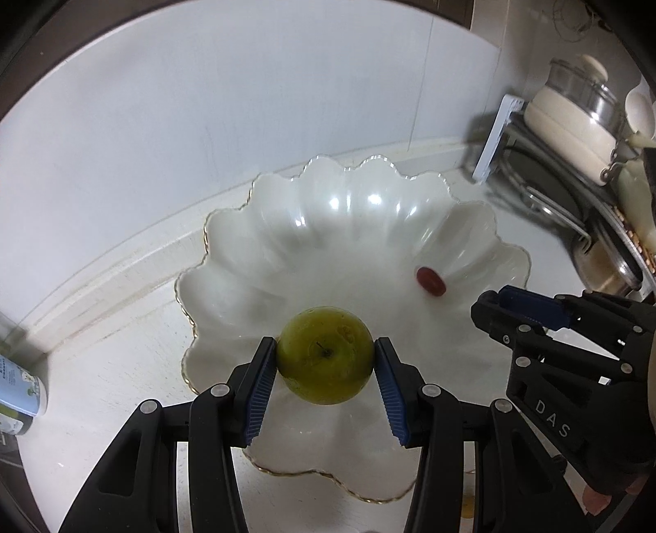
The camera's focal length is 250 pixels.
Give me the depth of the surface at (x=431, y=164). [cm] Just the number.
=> 33.6
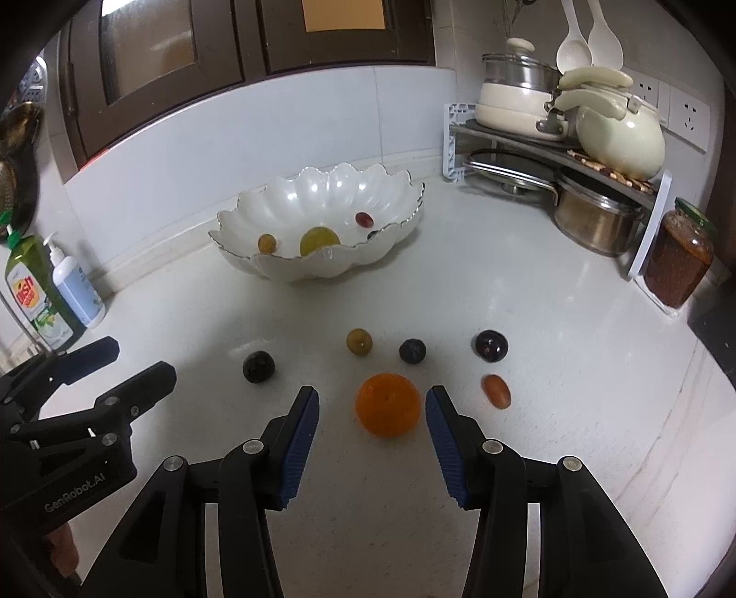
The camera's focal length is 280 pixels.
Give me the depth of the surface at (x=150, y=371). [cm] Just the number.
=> 11.3
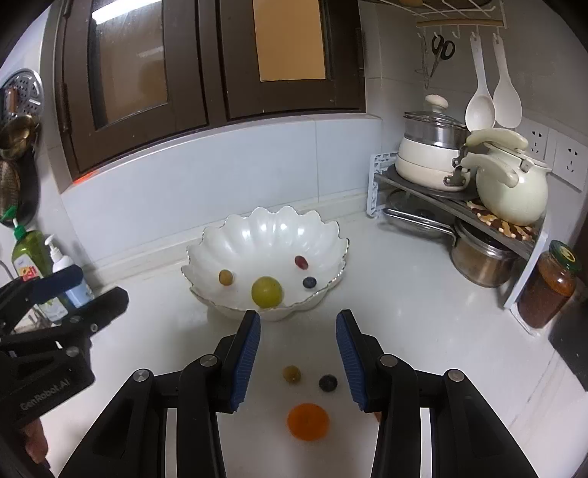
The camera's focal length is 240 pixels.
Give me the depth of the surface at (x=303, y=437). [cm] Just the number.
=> 17.9
